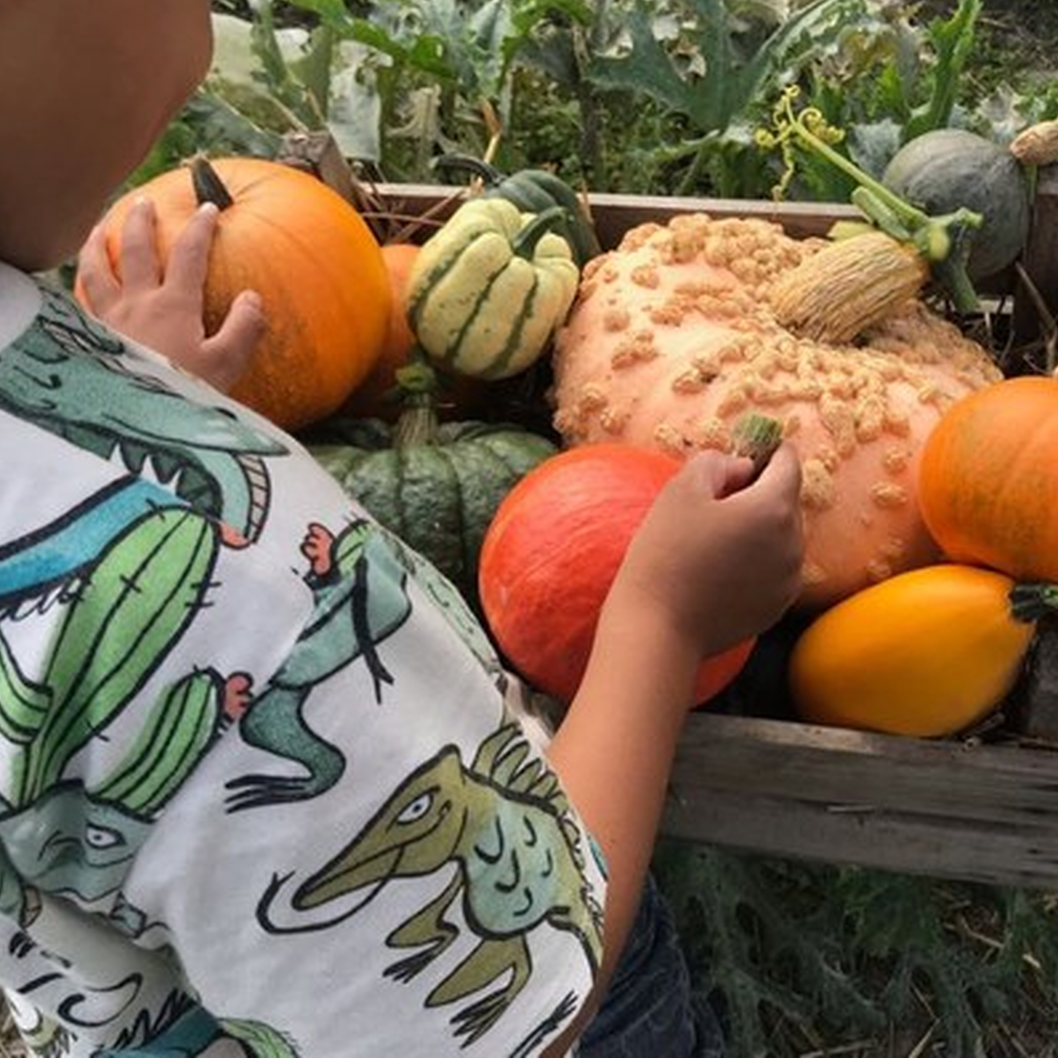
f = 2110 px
[request] Which has the larger distance to the camera, the yellow squash @ (918, 652) or pixel (293, 873)?
[reply] the yellow squash @ (918, 652)
[request] What depth does the camera see the wooden crate at (centimetres)?
[reply] 101.3 centimetres
[request] please estimate depth for the green acorn squash @ (429, 477)
Answer in centimetres.
[reply] 109.6 centimetres
[request] Check whether pixel (112, 413) lies at a greater depth than the large orange pumpkin @ (285, 275). (Y/N)
[reply] N
[request] please estimate depth for pixel (753, 501)
Answer in centimetres.
[reply] 92.7 centimetres
[request] please estimate depth for the orange pumpkin @ (777, 365)
Answer in centimetres.
[reply] 108.1 centimetres
